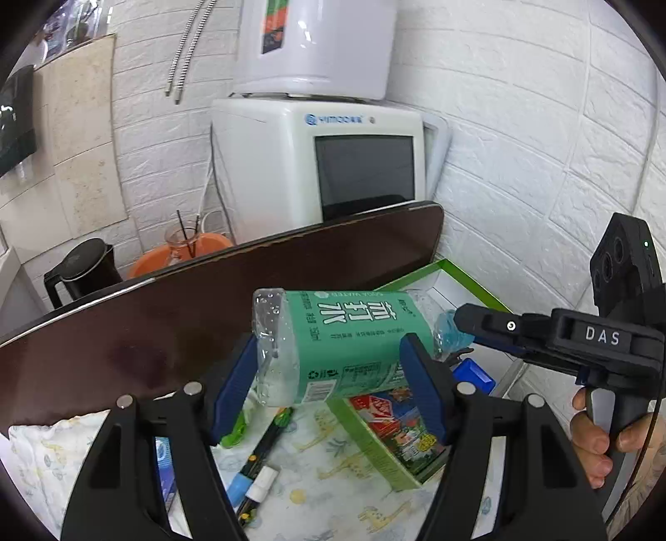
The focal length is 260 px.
Need depth of the surface at (365, 155) from the camera. Roughly is fine.
=> Approximately 268 mm.
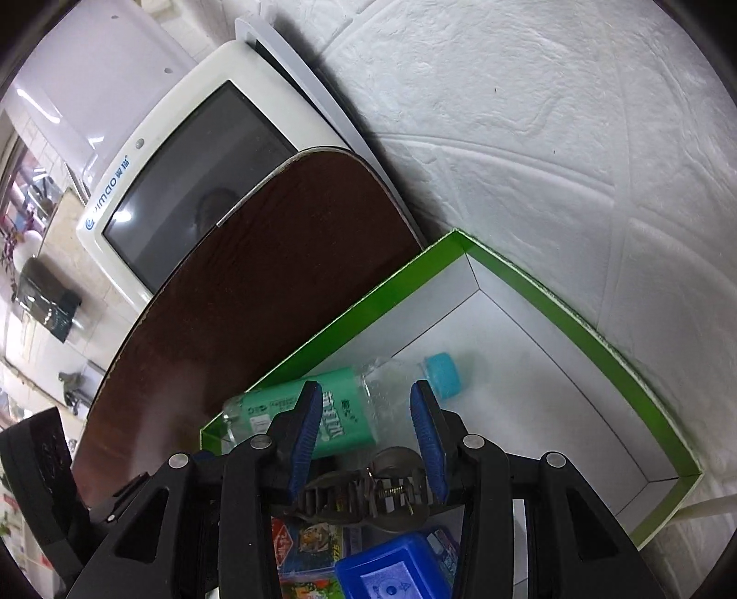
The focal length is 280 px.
Need depth of the surface at (305, 190) from the camera. Roughly is fine.
=> Approximately 144 mm.
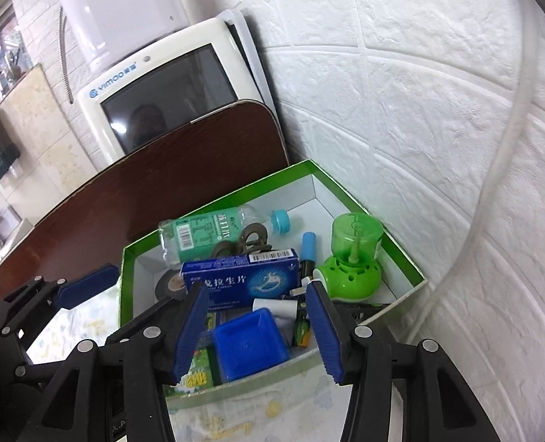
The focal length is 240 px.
Need depth of the surface at (62, 244) from the camera. Roughly is fine.
=> Approximately 235 mm.
